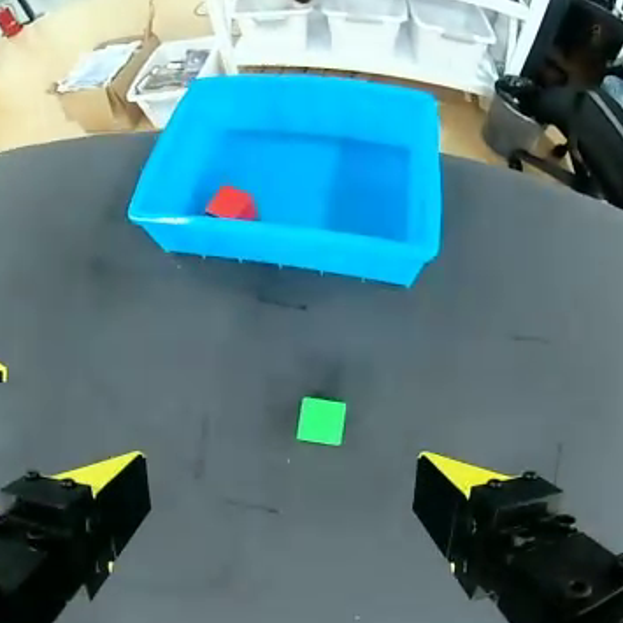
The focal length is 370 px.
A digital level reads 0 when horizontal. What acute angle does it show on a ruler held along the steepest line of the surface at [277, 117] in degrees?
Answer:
84
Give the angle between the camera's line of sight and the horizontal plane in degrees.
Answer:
73
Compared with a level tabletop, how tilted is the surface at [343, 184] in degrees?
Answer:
1
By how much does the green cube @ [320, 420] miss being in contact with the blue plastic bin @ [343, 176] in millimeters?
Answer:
92
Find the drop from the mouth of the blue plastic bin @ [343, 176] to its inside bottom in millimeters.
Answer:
70
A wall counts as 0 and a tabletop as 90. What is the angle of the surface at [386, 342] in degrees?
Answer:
90
